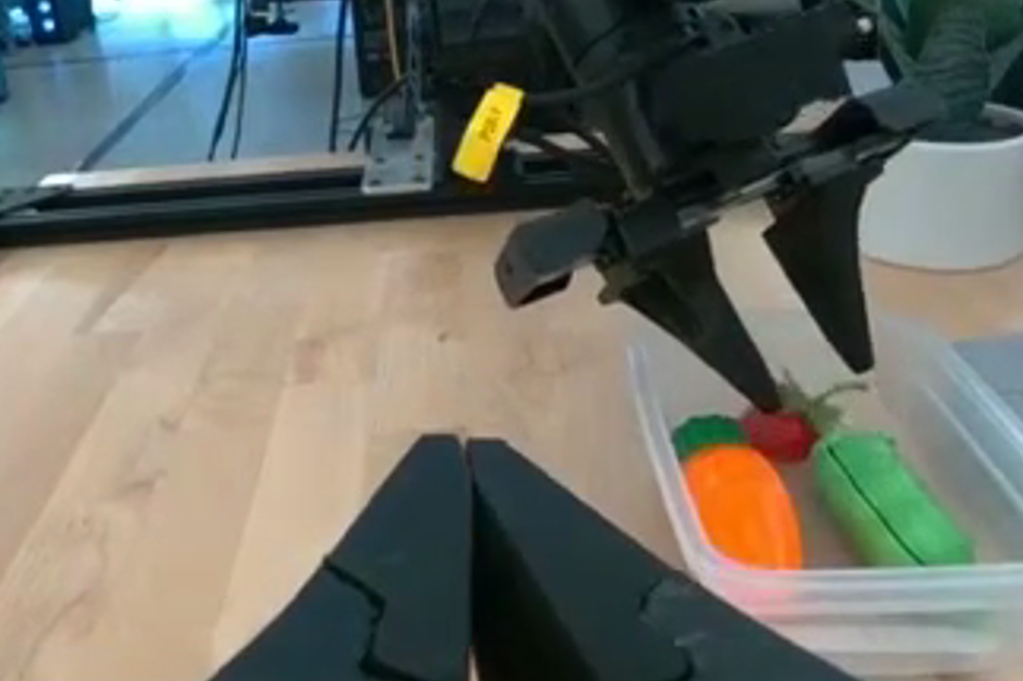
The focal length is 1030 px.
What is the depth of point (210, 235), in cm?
74.4
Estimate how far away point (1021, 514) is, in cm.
32.8
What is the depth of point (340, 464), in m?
0.460
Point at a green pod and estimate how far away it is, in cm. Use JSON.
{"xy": [901, 530], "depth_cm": 33.9}
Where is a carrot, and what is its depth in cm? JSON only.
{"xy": [739, 495], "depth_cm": 34.5}
